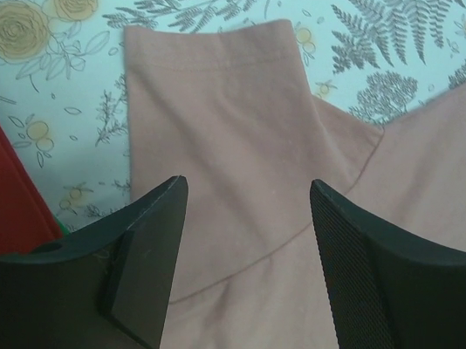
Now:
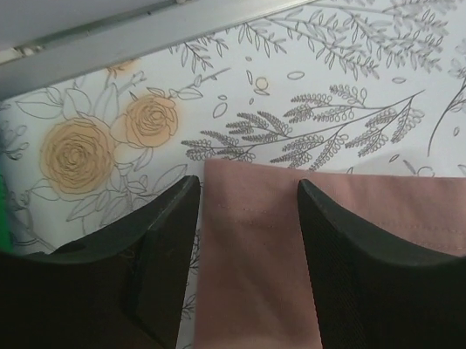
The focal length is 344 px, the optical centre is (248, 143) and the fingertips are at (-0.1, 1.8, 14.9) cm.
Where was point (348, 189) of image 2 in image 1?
[220, 42]
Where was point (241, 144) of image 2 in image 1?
[146, 15]
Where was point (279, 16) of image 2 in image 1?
out of view
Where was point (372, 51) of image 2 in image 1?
out of view
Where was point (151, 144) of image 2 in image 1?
[78, 18]
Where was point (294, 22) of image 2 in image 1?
out of view
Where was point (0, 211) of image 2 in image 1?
out of view
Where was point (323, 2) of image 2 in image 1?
out of view
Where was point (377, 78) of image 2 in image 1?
out of view
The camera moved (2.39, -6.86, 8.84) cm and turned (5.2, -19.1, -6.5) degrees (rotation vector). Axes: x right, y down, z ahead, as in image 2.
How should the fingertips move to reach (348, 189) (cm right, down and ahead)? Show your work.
In image 1: (220, 42)
Lens distortion: small
Corrected for the turn = (220, 42) rotated by (-5.2, 19.1, 6.5) degrees = (346, 77)
Disparity in y = 77 − 189 = -112 px
Pixels from centre = 77 − 143 = -66 px
Depth = (focal length × move down − pixels from centre × move ahead) / disparity = (344 × (-6.86) − (-66) × 8.84) / (-112) = (-2359.84 − (-583.44)) / (-112) = -1776.4 / (-112) = 15.9 cm
Right of the camera = (x − centre x) × depth / focal length = (348 − 248) × 15.9 / 344 = 4.6 cm
Down from the camera = (y − centre y) × depth / focal length = (189 − 143) × 15.9 / 344 = 2.1 cm
Offset = (right, down, depth) − fingertips = (4.6, 2.1, 15.9) − (-0.1, 1.8, 14.9) = (4.7, 0.3, 1.0) cm
Between the fingers? maybe
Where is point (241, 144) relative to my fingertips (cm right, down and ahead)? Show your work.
In image 1: (146, 15)
Lens distortion: small
Corrected for the turn = (146, 15) rotated by (-5.2, 19.1, 6.5) degrees = (277, 50)
Disparity in y = 50 − 144 = -94 px
Pixels from centre = 50 − 143 = -93 px
Depth = (focal length × move down − pixels from centre × move ahead) / disparity = (344 × (-6.86) − (-93) × 8.84) / (-94) = (-2359.84 − (-822.12)) / (-94) = -1537.72 / (-94) = 16.4 cm
Right of the camera = (x − centre x) × depth / focal length = (241 − 248) × 16.4 / 344 = -0.3 cm
Down from the camera = (y − centre y) × depth / focal length = (144 − 143) × 16.4 / 344 = 0.0 cm
Offset = (right, down, depth) − fingertips = (-0.3, 0.0, 16.4) − (-0.1, 1.8, 14.9) = (-0.2, -1.8, 1.5) cm
Between the fingers? no
